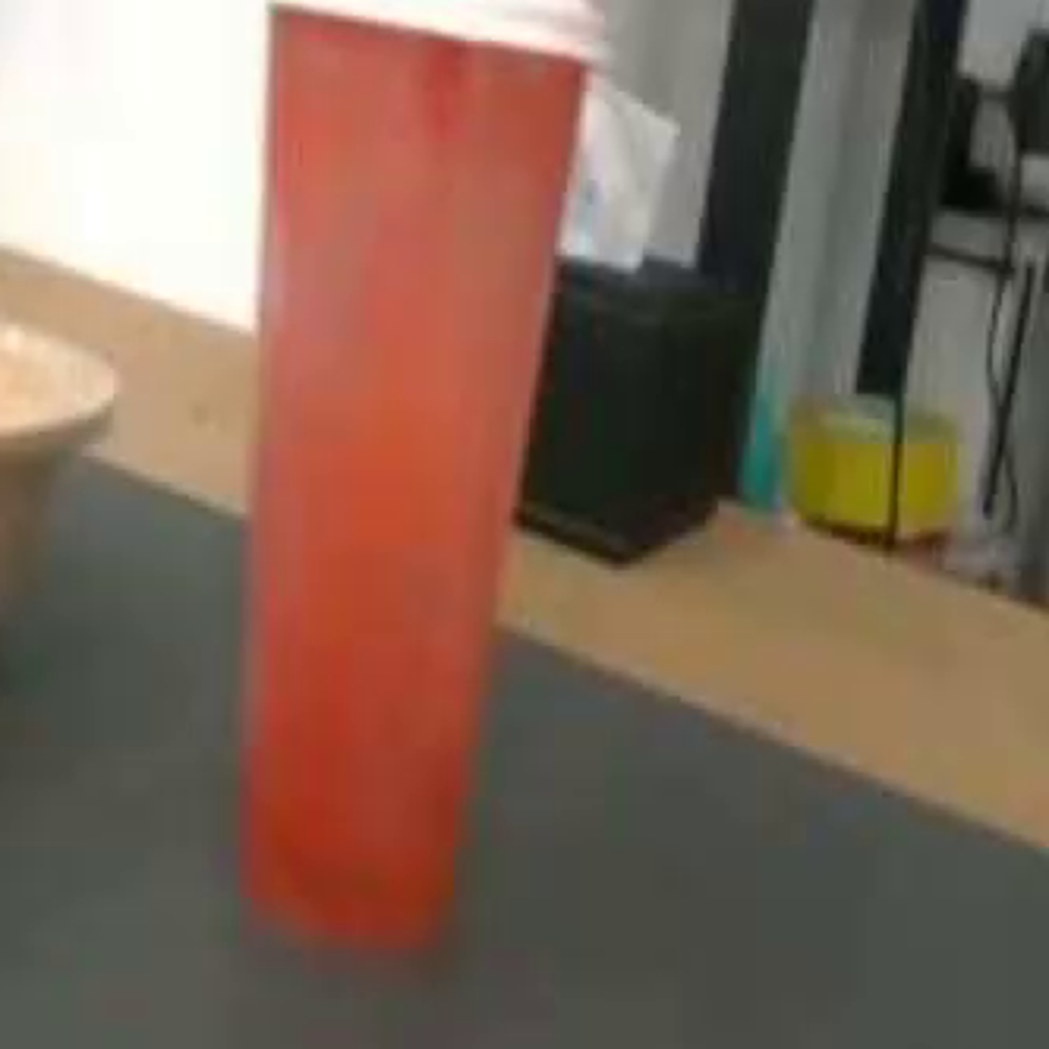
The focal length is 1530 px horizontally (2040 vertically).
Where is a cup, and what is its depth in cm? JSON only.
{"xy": [426, 70], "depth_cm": 33.8}
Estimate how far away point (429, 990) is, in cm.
41.7
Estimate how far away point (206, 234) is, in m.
0.992
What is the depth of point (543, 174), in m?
0.357
